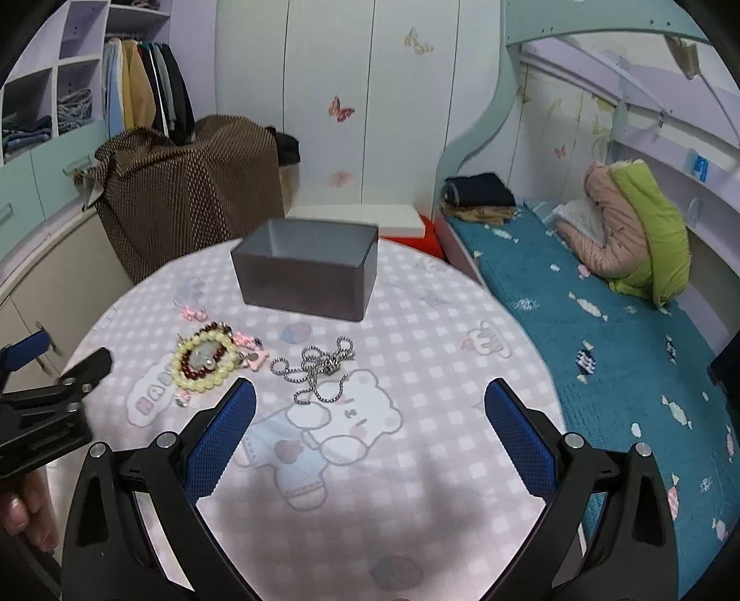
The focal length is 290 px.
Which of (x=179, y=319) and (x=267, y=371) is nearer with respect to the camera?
(x=267, y=371)

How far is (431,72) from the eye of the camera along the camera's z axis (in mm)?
998

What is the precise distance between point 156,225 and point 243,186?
11.76 inches

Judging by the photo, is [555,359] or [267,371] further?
[555,359]

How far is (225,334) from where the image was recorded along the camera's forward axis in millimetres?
271

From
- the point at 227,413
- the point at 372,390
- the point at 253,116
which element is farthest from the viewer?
the point at 253,116

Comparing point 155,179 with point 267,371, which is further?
point 155,179

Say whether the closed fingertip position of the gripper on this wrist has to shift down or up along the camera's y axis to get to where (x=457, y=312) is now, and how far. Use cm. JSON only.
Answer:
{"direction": "up", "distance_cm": 2.4}

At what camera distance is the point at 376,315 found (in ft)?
0.995

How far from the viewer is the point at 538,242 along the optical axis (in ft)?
3.581

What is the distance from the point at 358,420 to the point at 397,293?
0.167 metres

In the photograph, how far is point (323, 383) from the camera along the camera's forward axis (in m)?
0.235

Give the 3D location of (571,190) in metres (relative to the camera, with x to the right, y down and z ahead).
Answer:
(1.233, -0.677, 1.324)

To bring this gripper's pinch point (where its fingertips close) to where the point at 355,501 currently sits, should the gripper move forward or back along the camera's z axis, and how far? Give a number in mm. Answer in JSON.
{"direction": "forward", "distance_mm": 28}

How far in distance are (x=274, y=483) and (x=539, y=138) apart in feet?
5.701

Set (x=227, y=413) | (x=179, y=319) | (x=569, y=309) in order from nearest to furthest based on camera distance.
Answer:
(x=227, y=413) → (x=179, y=319) → (x=569, y=309)

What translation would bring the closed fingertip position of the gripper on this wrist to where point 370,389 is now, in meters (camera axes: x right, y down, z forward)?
(-0.001, 0.037, 0.102)

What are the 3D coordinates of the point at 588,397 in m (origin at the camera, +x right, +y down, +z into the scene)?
(0.523, 0.229, 0.503)

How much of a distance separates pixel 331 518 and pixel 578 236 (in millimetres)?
1368

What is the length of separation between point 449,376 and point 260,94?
56.31 inches

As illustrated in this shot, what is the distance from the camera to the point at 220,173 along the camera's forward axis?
25.12 inches

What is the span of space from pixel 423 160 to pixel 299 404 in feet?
4.505

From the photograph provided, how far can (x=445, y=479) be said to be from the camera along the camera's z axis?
169mm

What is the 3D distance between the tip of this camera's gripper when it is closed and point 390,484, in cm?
9.8

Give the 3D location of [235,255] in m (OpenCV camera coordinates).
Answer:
(-0.139, -0.047, 0.270)

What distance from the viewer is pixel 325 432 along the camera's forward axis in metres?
0.200

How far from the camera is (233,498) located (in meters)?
0.148
